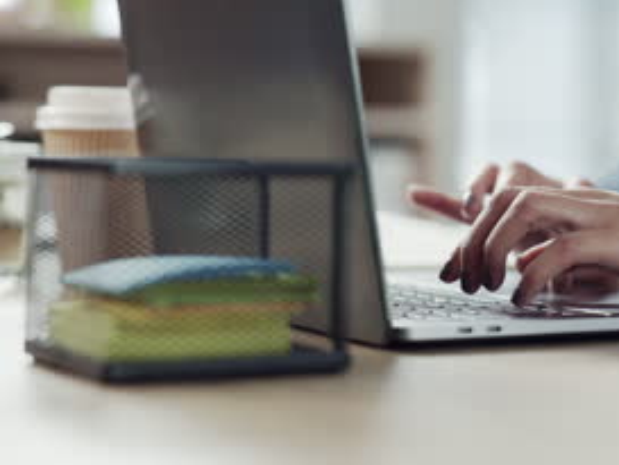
Seen from the camera, the laptop keyboard at (468, 307) lies at a depth of 135.1 centimetres.
The distance from pixel (41, 334) to the laptop keyboard at (468, 307) is 28.2 centimetres.
From the blue sticky note at (168, 273) to pixel (291, 10) it is 17.4 centimetres.
From the viewpoint of this photo, the blue sticky note at (168, 273) is 111.5 centimetres away.
From the viewpoint of this photo, pixel (41, 334) is 119.1 centimetres away.
The estimated depth of pixel (431, 343) from the camera is 122.9 centimetres.
